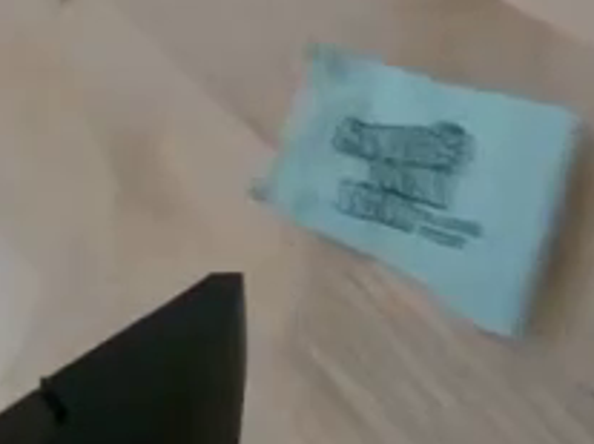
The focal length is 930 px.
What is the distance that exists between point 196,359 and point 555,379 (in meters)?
0.072

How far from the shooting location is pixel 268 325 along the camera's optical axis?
7.02 inches

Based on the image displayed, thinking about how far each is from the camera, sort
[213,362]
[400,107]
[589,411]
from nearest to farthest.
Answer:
[213,362]
[589,411]
[400,107]

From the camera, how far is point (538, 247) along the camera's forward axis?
13.6cm

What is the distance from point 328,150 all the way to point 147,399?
0.319 feet

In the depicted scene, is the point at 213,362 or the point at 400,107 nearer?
the point at 213,362

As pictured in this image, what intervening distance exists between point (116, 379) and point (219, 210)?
113mm

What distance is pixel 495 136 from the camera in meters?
0.141

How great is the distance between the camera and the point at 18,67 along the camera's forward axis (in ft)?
0.810

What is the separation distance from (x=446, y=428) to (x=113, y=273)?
9.1cm

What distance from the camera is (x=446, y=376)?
0.151 meters

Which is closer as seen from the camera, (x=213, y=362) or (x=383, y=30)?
(x=213, y=362)

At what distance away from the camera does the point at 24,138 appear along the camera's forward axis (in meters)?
0.241

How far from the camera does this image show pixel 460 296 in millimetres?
145

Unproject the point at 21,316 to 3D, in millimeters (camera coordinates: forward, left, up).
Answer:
(233, 67, -23)

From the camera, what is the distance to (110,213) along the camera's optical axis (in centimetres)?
21.4

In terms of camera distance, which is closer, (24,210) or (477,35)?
(477,35)

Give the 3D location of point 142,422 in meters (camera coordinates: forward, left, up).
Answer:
(0.072, 0.012, -0.015)

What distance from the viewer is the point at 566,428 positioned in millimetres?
136

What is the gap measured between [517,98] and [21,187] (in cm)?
14.1

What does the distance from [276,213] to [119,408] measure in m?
0.108

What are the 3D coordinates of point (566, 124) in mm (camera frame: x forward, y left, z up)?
(133, -39, 14)

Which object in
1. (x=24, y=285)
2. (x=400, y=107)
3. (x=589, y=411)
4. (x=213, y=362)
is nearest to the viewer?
(x=213, y=362)
